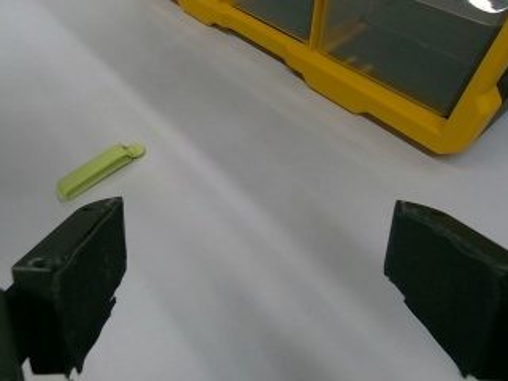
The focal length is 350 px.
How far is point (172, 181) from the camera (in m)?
0.243
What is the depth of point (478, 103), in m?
0.195
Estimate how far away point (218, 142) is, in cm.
26.2
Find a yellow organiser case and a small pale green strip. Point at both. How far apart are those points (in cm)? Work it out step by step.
Yellow organiser case: pixel (426, 64), depth ≈ 21.7 cm
Small pale green strip: pixel (119, 154), depth ≈ 24.9 cm
Gap across the image ≈ 21.0 cm
Depth gap = 24.9 - 21.7 = 3.2 cm
Distance = √(gap across the image² + depth gap²) = √(21.0² + 3.2²) = 21.2 cm
